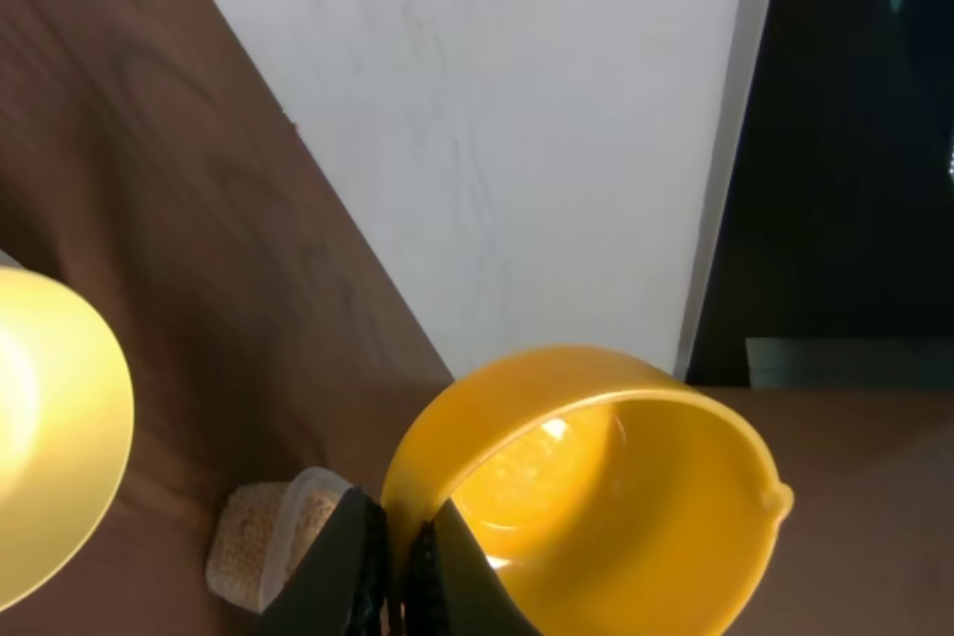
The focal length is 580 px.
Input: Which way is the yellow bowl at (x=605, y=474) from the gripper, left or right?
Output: Right.
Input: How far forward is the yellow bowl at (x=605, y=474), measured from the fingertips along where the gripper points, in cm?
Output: ~3.4 centimetres.
